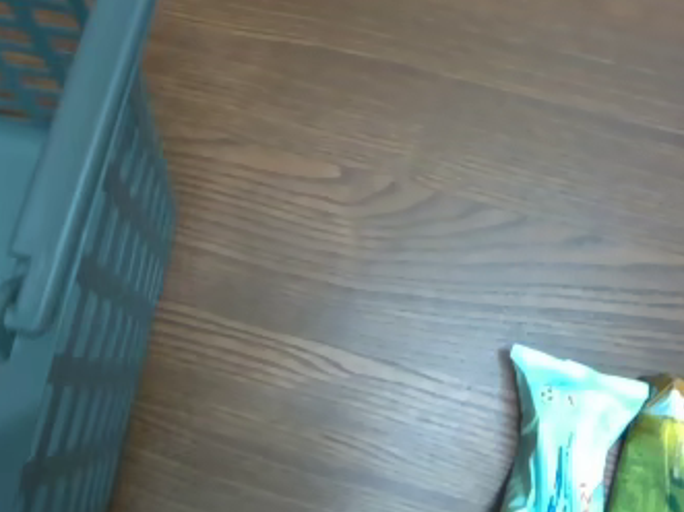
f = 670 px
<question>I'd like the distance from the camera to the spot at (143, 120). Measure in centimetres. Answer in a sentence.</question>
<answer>Seen from the camera, the spot at (143, 120) lies at a depth of 29.1 centimetres.</answer>
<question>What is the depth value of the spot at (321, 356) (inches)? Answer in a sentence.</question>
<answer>The spot at (321, 356) has a depth from the camera of 17.6 inches.</answer>
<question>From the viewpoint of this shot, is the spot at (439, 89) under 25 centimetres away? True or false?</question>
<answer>false</answer>
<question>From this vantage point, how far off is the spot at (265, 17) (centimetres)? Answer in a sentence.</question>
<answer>From the lens, the spot at (265, 17) is about 50.0 centimetres away.</answer>
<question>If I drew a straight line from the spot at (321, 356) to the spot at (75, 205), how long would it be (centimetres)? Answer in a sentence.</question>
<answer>The distance separating the spot at (321, 356) and the spot at (75, 205) is roughly 28.9 centimetres.</answer>
